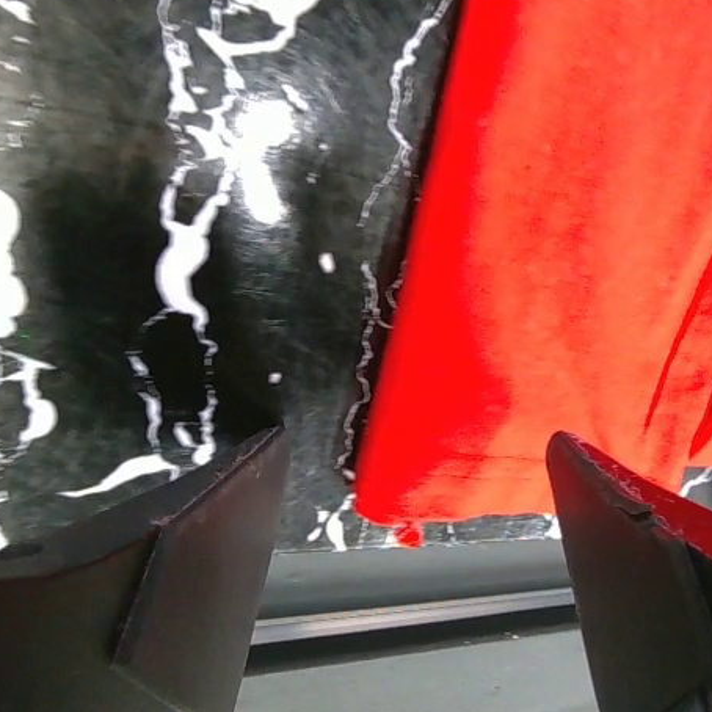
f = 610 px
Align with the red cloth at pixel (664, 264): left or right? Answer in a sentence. With respect to the fingers, the red cloth at pixel (664, 264) is located on the right.
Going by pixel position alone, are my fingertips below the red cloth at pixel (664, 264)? Yes.
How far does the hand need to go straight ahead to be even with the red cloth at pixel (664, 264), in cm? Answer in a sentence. The approach depth from the fingertips to the red cloth at pixel (664, 264) is about 5.1 cm.
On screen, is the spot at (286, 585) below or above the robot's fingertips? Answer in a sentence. In the frame, the spot at (286, 585) is below the robot's fingertips.
